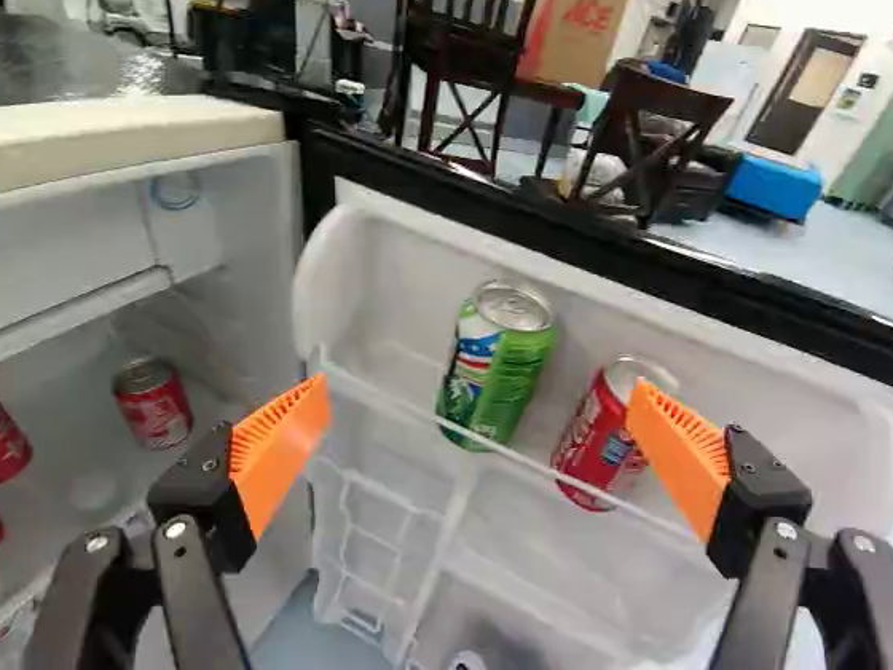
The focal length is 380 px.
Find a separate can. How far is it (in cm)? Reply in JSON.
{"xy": [504, 338], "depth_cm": 22.3}
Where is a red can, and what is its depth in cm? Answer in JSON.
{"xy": [150, 394], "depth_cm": 39.6}
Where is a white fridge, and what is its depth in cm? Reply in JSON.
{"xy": [139, 227], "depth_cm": 29.2}
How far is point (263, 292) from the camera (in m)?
0.37
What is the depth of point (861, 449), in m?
0.21
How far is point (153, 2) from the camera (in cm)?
172.6
